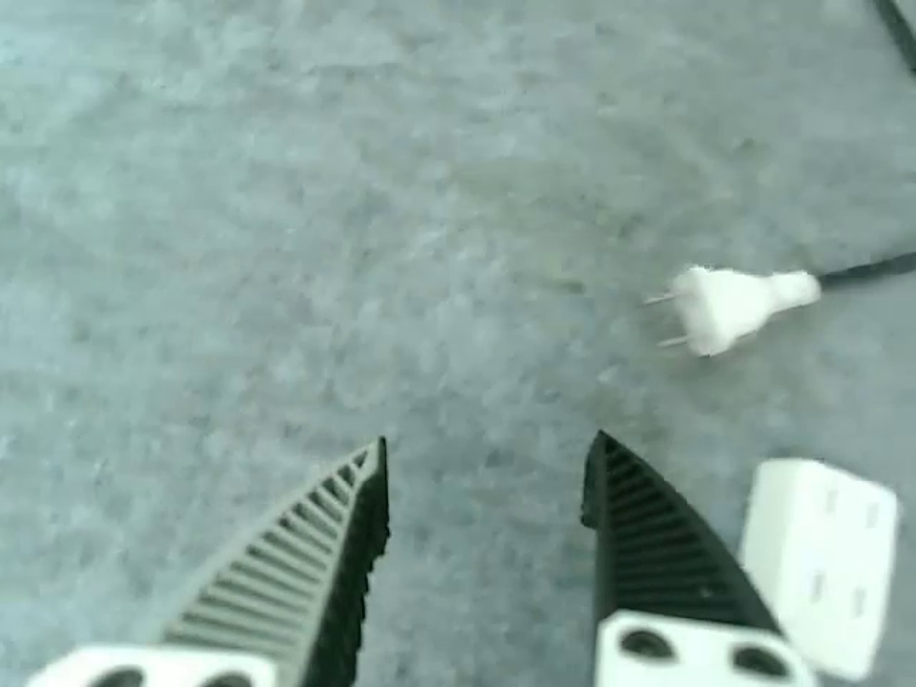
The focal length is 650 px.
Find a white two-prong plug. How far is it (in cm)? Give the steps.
Location: (723, 307)
Opposite edges: (715, 270), (750, 334)
Apparent size = √((750 − 715)² + (334 − 270)²) = 73 px
Actual size ≈ 2.0 cm
Depth = focal length × actual size / apparent size = 650 × 2.0 / 73 = 17.8 cm
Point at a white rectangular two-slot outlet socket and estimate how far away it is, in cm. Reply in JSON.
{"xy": [819, 544], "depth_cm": 16.2}
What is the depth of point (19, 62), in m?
0.17
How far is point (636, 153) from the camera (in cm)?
19.3
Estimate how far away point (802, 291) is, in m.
0.18
